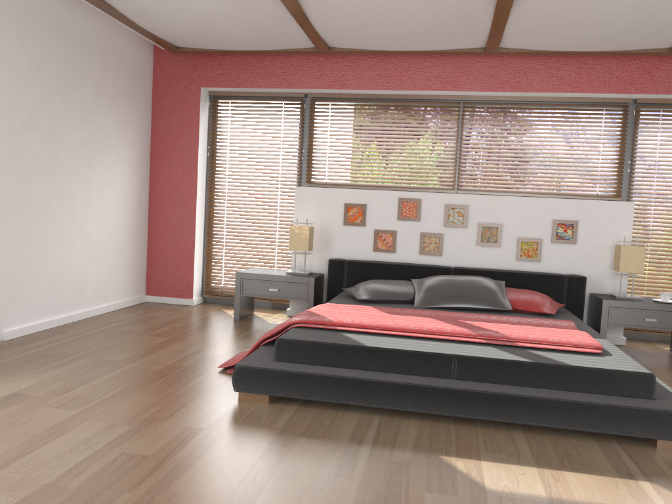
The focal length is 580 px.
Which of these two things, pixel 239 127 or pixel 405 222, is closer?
pixel 405 222

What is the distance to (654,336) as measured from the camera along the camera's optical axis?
513cm

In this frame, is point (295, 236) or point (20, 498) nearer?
point (20, 498)

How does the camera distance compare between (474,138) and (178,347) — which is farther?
(474,138)

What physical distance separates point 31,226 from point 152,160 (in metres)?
1.76

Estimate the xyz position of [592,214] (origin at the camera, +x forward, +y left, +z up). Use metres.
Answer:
(4.88, -2.15, 0.32)

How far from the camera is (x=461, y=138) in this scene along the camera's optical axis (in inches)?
209

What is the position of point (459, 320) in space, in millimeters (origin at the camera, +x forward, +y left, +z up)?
(3577, -756, -421)

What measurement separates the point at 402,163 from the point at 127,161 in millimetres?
2517

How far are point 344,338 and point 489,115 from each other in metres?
3.03

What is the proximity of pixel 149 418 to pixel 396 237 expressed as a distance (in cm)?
303

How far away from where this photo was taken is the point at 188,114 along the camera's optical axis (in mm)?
5588

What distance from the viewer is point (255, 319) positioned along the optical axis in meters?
5.16

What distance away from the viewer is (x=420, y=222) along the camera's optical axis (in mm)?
5146

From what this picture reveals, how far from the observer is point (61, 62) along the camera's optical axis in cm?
431

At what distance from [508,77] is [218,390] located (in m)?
3.65

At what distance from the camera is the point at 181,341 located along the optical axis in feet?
13.7

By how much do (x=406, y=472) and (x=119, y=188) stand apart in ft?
12.9

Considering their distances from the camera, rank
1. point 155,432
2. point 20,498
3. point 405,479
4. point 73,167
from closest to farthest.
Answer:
point 20,498 → point 405,479 → point 155,432 → point 73,167

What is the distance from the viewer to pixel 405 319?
3.49 meters

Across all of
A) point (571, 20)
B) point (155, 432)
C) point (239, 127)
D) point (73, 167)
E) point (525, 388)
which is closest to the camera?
point (155, 432)

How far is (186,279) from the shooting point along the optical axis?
5.69m

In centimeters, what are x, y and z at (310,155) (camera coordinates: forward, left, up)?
(558, 24, 92)
